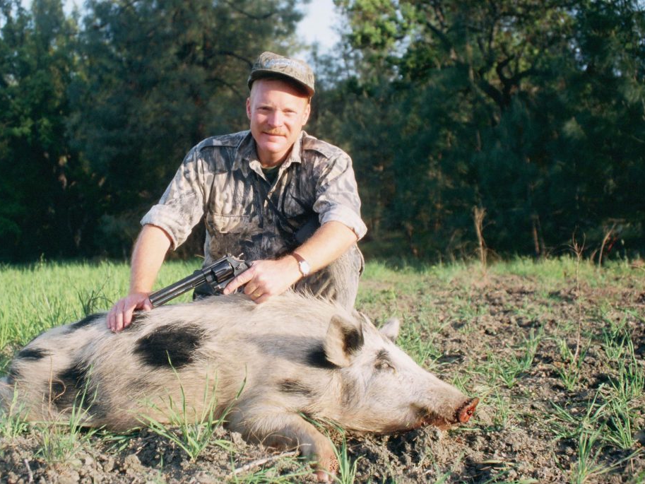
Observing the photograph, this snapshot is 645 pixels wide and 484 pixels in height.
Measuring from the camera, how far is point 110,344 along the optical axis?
2561mm

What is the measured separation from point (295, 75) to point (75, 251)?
2440 centimetres

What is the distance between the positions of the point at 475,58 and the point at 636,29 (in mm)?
5713

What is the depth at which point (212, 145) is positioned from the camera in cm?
363

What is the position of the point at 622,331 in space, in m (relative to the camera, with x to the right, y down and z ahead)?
(1.82, 0.54, 3.87)

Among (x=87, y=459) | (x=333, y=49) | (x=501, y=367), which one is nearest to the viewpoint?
(x=87, y=459)

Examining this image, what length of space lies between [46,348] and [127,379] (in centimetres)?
43

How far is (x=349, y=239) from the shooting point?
309 centimetres

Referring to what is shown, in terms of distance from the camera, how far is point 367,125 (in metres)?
19.8

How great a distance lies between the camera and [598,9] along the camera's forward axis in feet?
38.2

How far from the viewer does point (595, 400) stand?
8.95 feet

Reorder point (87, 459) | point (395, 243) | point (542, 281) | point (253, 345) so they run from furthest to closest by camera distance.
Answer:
1. point (395, 243)
2. point (542, 281)
3. point (253, 345)
4. point (87, 459)

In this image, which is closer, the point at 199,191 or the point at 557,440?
the point at 557,440

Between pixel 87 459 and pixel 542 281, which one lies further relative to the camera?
pixel 542 281

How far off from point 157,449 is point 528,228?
1312 cm

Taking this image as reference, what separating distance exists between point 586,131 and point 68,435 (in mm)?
12029

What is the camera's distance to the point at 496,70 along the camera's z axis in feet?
60.2

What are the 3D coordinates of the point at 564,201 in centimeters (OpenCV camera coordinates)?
(493, -82, 1296)

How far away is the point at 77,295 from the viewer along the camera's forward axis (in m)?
5.18

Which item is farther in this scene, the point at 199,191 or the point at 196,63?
the point at 196,63

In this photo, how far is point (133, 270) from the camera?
295cm

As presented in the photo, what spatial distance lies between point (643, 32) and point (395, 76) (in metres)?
12.8

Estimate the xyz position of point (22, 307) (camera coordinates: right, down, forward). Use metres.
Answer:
(-2.16, 0.47, 4.49)
